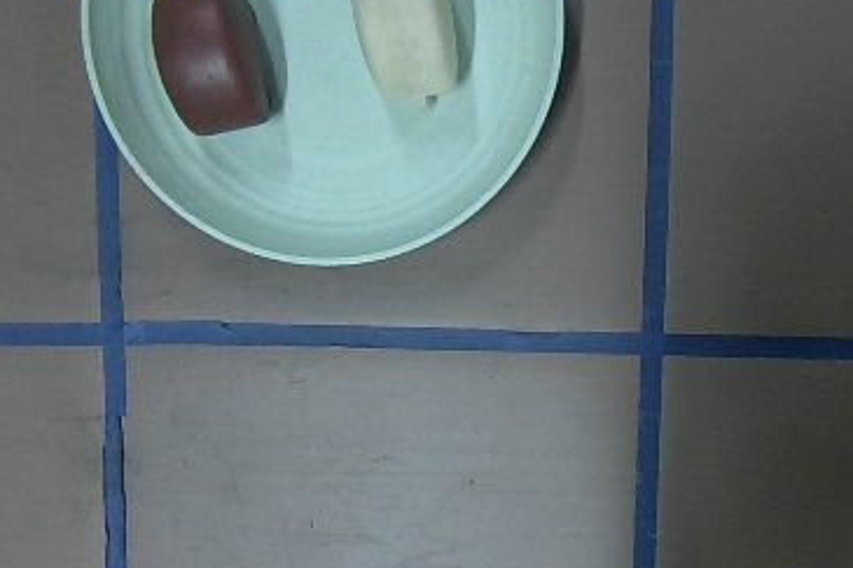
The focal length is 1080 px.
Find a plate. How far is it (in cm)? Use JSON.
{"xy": [351, 174], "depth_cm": 47.0}
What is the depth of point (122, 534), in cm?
49.4
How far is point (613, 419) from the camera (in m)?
0.483
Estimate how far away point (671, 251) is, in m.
0.474
